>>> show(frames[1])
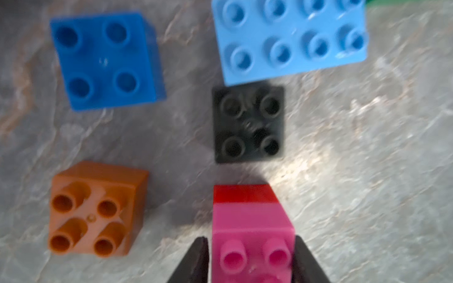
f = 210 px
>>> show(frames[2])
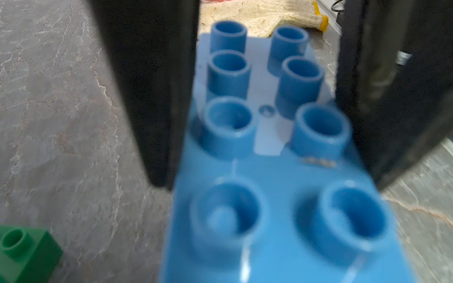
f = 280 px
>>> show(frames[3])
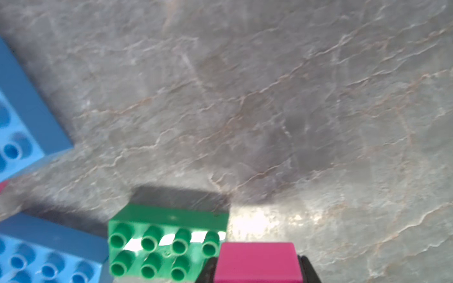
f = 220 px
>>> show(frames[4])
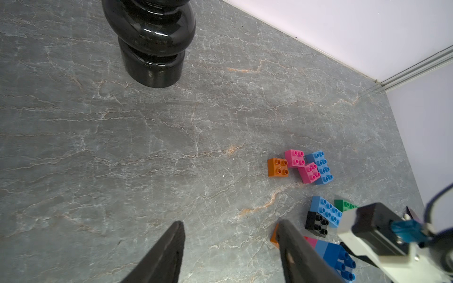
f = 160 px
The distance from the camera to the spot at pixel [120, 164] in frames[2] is 183 mm.
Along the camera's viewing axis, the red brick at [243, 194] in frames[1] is 106 mm out.
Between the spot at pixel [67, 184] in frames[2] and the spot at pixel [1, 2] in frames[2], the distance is 361 mm.
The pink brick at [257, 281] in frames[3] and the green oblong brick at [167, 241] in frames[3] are 69 mm apart.
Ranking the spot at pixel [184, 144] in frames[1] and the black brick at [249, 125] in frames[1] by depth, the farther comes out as the spot at pixel [184, 144] in frames[1].
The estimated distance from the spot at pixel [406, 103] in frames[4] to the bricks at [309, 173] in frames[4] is 626 mm.
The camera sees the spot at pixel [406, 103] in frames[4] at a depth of 610 mm.
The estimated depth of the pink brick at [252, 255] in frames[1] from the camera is 81 mm.
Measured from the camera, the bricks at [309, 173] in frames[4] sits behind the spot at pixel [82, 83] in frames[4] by 98 mm.
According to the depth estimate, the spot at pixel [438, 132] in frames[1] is 117 mm from the camera.
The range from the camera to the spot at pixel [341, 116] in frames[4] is 468 mm.
